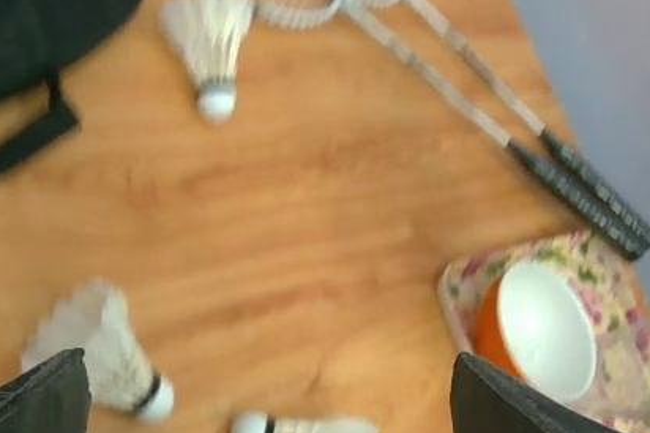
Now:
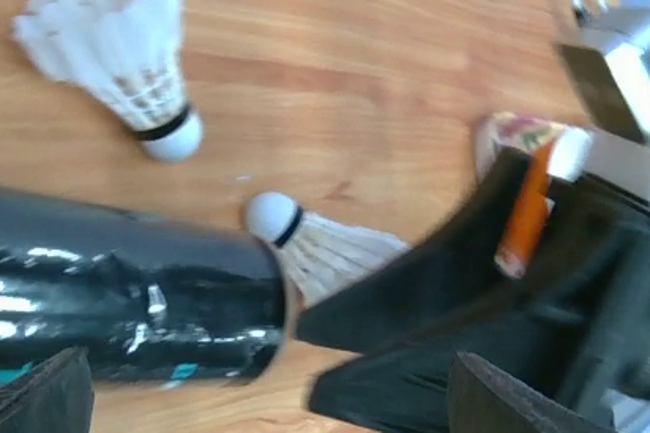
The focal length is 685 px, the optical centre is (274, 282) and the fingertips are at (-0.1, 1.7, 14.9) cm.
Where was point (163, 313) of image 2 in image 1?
out of view
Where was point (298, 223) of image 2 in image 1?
out of view
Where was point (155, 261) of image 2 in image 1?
out of view
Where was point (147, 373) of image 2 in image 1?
out of view
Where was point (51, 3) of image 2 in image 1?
[44, 335]
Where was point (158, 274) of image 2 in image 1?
out of view
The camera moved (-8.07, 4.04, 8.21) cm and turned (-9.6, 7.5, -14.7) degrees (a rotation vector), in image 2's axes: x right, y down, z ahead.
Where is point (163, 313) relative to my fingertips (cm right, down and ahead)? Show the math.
In image 1: out of view, so can't triangulate
Depth by eye: about 22.8 cm
Right of the camera = (x - centre x) * depth / focal length = (163 - 274) * 22.8 / 685 = -3.7 cm
Down from the camera = (y - centre y) * depth / focal length = (313 - 282) * 22.8 / 685 = 1.0 cm
Offset = (right, down, depth) - fingertips = (-3.7, 1.0, 22.8) - (-0.1, 1.7, 14.9) = (-3.6, -0.7, 7.9) cm
Between the fingers? no
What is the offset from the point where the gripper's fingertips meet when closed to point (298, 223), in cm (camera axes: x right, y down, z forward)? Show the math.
In image 1: out of view, so can't triangulate
Depth by eye: about 33.0 cm
Right of the camera = (x - centre x) * depth / focal length = (298 - 274) * 33.0 / 685 = 1.2 cm
Down from the camera = (y - centre y) * depth / focal length = (223 - 282) * 33.0 / 685 = -2.8 cm
Offset = (right, down, depth) - fingertips = (1.2, -2.8, 33.0) - (-0.1, 1.7, 14.9) = (1.3, -4.5, 18.1) cm
Between the fingers? no
